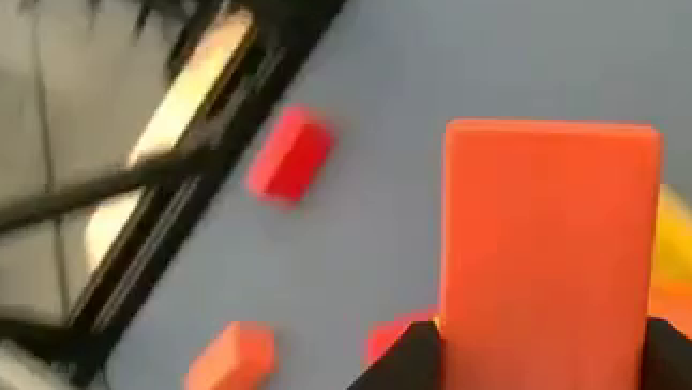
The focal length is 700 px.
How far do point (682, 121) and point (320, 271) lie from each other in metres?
0.252

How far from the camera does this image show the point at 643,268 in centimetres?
9.1

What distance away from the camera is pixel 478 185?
3.82 inches

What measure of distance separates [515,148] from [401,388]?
0.123 feet

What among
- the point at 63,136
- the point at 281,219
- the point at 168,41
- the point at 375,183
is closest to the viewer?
the point at 375,183

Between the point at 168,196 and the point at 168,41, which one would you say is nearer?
the point at 168,196

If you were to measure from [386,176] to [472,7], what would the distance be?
117 millimetres

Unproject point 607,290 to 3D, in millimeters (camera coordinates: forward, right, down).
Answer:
(93, 37, 13)

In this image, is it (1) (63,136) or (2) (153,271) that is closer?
(2) (153,271)

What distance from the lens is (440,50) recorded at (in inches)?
17.26

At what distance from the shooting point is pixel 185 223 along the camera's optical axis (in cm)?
60.9

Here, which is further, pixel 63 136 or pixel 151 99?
pixel 63 136

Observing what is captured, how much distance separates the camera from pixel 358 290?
1.404 ft

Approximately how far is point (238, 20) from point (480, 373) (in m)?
0.576

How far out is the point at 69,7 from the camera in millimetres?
2502

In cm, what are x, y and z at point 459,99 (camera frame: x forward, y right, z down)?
(41.0, 6.8, -5.6)

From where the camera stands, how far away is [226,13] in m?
0.658

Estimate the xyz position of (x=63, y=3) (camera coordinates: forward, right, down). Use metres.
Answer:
(2.486, -0.906, -0.623)

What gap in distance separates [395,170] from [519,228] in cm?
34.1

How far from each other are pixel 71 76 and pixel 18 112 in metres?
0.724

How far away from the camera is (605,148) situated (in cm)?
9.2

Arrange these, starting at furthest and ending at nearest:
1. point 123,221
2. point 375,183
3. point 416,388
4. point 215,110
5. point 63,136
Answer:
point 63,136
point 123,221
point 215,110
point 375,183
point 416,388

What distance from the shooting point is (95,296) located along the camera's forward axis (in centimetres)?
67.1
